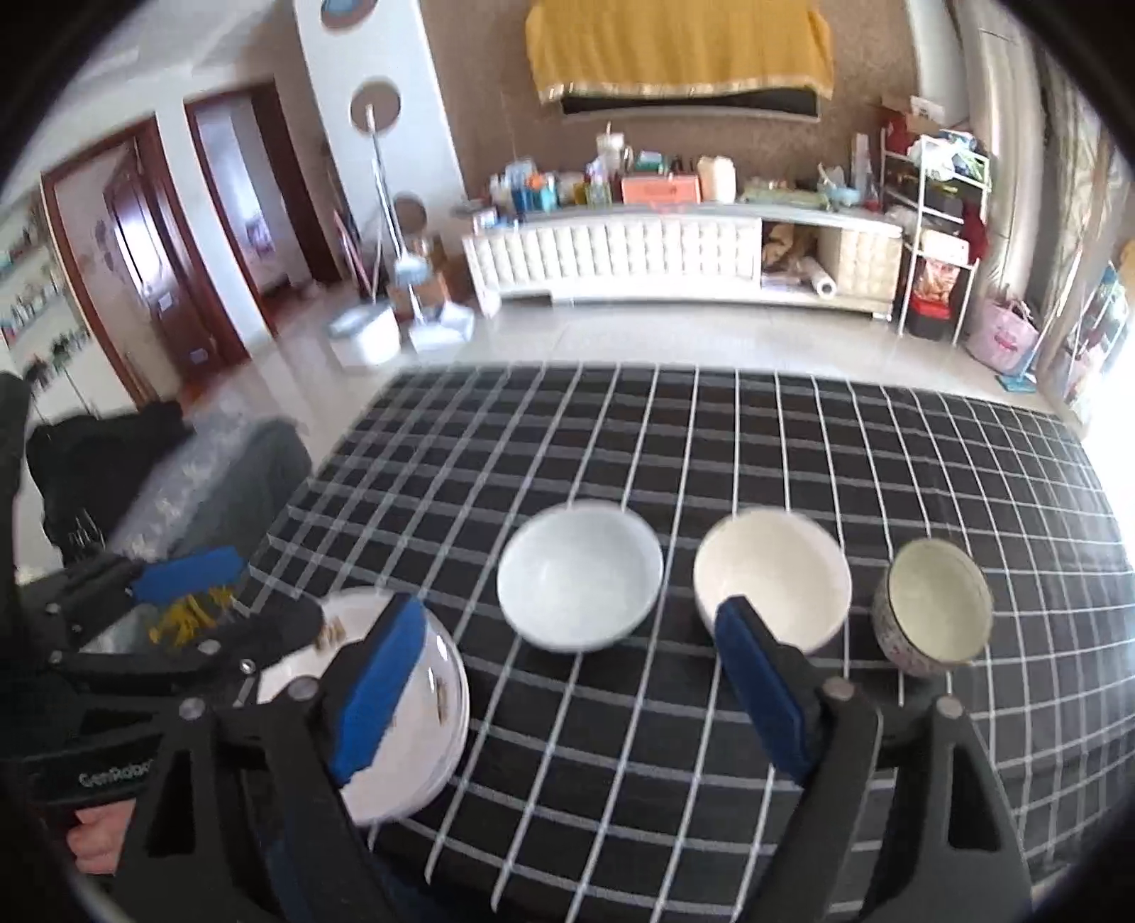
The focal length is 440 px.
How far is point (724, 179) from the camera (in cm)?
117.7
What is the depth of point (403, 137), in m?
1.469
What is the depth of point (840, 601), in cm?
24.2
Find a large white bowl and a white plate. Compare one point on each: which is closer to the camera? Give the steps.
Large white bowl: at (581, 569), depth ≈ 33.6 cm
White plate: at (419, 751), depth ≈ 25.4 cm
Depths: 25.4 < 33.6
Answer: white plate
